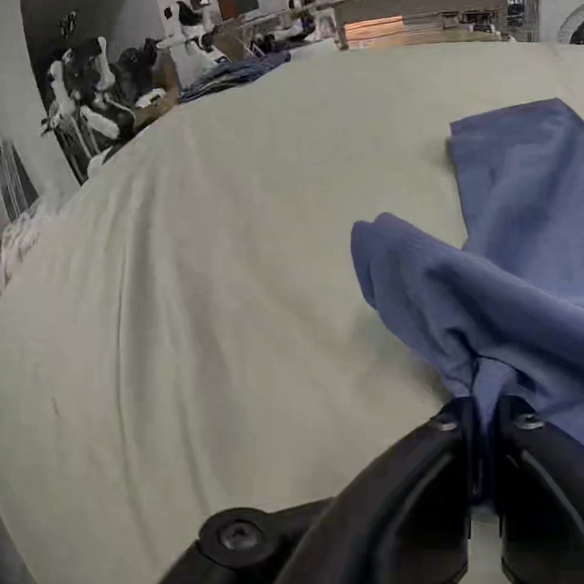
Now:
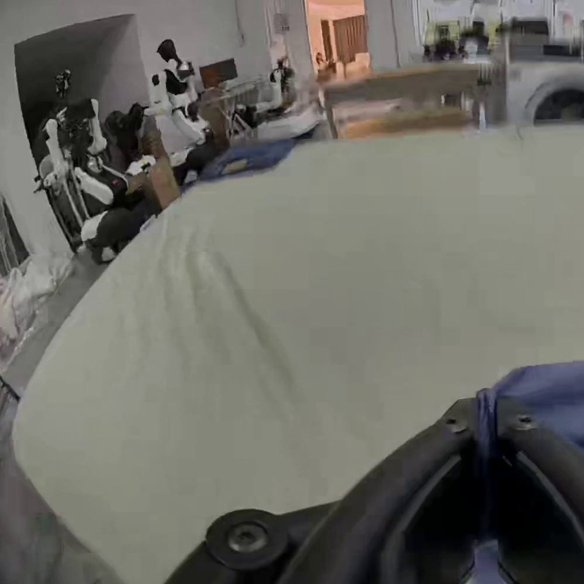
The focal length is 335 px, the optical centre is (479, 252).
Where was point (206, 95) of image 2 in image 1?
[223, 27]
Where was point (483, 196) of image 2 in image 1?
[489, 99]
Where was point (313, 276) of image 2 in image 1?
[228, 196]
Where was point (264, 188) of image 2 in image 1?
[234, 100]
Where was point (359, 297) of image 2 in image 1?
[265, 226]
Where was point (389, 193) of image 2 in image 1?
[366, 95]
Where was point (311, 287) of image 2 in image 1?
[219, 212]
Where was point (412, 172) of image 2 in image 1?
[405, 74]
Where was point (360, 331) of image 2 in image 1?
[243, 282]
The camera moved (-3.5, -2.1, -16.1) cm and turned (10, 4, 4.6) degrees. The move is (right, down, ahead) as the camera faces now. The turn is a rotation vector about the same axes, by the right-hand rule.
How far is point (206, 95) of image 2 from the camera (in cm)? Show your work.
Match in image 1: (223, 27)
Lens distortion: too large to triangulate
Estimated depth ≈ 326.3 cm
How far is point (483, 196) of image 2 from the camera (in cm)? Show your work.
Match in image 1: (489, 99)
Lens distortion: too large to triangulate
Estimated depth ≈ 56.7 cm
